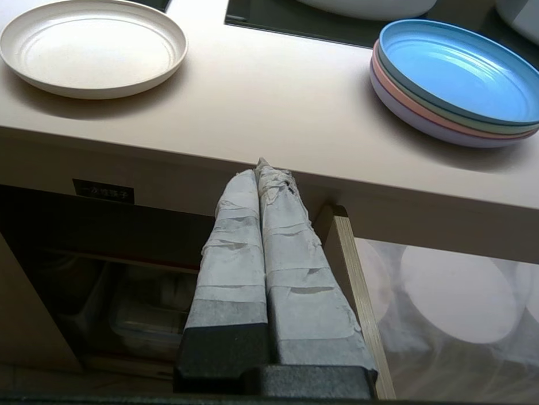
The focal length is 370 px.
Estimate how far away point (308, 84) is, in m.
0.439
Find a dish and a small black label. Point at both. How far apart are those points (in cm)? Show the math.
Dish: at (92, 45), depth ≈ 42.9 cm
Small black label: at (103, 191), depth ≈ 40.9 cm
Difference in the image plane ≈ 17.2 cm
Depth difference = 42.9 − 40.9 = 2.0 cm
Total distance = √(difference in the image plane² + depth difference²) = √(17.2² + 2.0²) = 17.3 cm
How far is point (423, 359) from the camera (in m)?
0.727
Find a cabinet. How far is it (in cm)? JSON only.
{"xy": [99, 256], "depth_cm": 72.3}
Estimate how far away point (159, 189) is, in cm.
38.8
